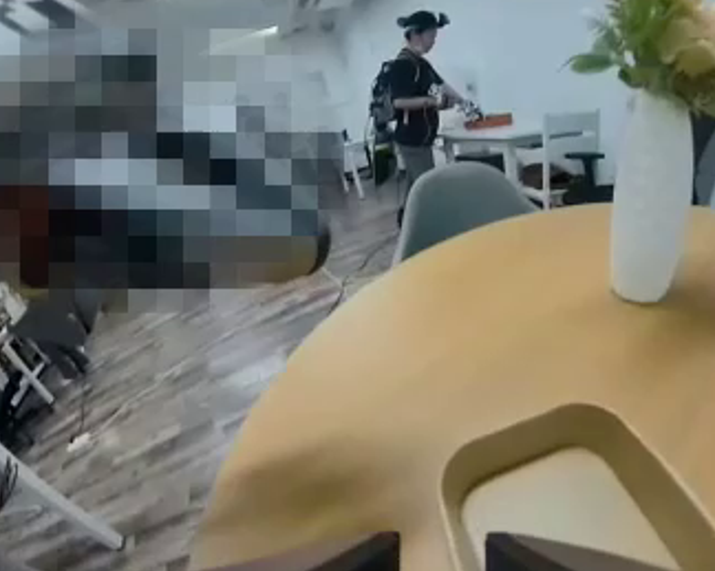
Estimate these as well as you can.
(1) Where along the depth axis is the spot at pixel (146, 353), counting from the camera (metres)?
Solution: 2.44 m
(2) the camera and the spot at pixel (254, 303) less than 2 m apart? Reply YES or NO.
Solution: NO
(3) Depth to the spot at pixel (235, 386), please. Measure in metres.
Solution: 1.68 m
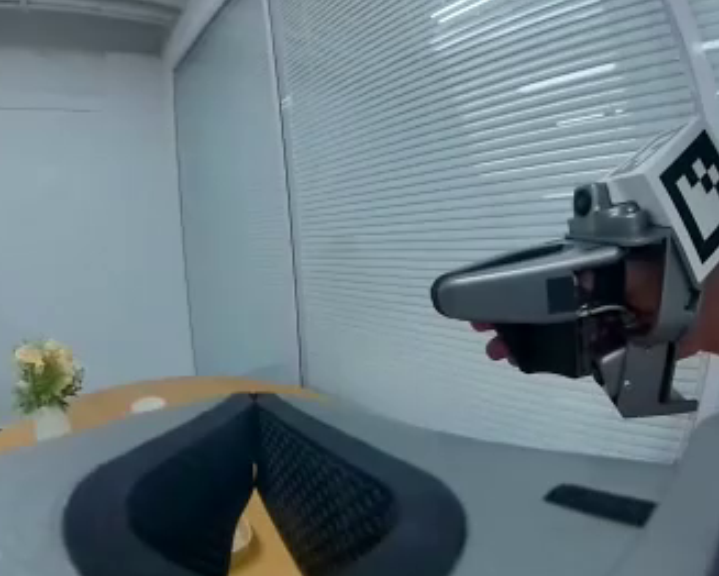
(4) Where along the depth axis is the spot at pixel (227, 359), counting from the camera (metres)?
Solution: 1.63 m
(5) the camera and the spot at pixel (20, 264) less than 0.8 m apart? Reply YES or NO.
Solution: NO
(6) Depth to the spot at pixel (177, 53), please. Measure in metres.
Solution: 1.52 m
